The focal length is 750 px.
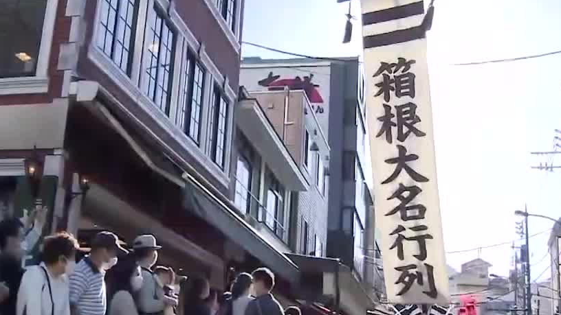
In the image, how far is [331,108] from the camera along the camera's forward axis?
127 ft

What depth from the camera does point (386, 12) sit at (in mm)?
9865

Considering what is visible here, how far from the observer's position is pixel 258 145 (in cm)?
2105

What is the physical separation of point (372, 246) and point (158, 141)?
1558 inches

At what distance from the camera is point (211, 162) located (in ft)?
52.5

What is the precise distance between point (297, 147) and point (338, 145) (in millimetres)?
11177

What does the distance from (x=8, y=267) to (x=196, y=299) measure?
319cm

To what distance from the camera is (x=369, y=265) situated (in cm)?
4681

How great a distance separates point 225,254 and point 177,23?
5.39m

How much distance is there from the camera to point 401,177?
9302 millimetres

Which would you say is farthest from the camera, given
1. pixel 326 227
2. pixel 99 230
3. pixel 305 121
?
pixel 326 227

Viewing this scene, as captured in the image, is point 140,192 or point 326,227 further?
point 326,227

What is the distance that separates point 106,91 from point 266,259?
21.3 ft

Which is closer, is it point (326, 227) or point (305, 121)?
point (305, 121)

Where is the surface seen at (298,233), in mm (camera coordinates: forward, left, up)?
(27963, -647, -2837)

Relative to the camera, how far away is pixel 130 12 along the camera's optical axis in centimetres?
1207

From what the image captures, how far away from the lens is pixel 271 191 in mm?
24226

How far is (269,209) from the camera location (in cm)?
2384

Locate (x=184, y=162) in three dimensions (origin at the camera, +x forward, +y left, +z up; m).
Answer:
(13.71, 1.76, -0.10)

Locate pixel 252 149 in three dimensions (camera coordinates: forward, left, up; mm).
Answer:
(21259, 791, 214)

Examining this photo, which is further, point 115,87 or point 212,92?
point 212,92

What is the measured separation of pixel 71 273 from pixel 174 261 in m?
7.57

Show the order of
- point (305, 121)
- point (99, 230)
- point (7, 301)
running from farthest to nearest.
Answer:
point (305, 121)
point (99, 230)
point (7, 301)
